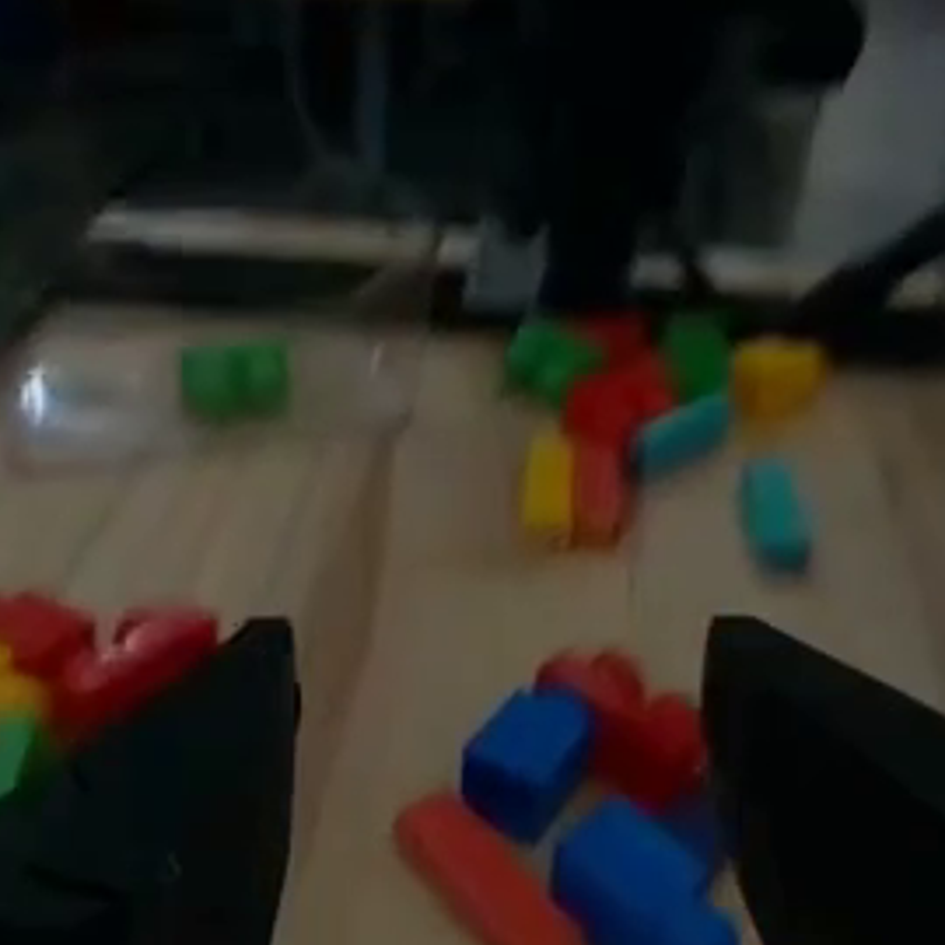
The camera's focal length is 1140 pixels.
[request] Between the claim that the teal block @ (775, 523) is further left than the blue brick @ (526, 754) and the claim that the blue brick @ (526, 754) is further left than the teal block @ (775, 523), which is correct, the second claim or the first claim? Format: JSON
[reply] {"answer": "the second claim"}
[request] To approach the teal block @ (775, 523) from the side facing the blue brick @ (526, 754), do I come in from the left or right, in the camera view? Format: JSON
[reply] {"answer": "left"}
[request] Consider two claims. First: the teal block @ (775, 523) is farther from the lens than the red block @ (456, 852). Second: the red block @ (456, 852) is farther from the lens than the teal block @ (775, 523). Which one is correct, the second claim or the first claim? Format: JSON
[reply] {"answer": "the first claim"}
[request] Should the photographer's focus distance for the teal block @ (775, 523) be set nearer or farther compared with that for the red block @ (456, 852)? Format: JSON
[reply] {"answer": "farther"}
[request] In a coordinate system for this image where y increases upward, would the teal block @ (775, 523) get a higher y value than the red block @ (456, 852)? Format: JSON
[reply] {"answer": "yes"}
